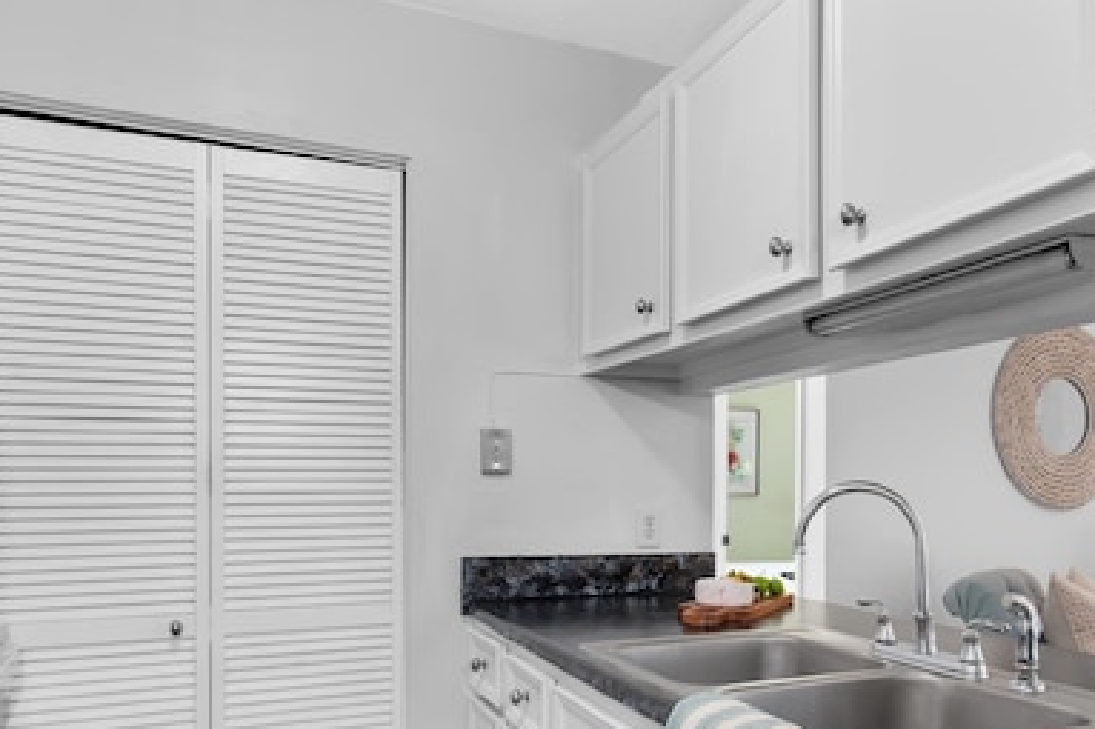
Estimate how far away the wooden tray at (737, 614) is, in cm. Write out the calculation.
Endpoints: (678, 615), (792, 608)
Real size ~ 26.0 cm
Size in pixels = sqrt((792 - 678)**2 + (615 - 608)**2) = 114 px
Focal length ~ 890 px
Distance = focal length * real size / size in pixels = 890 * 26.0 / 114 = 203.0 cm
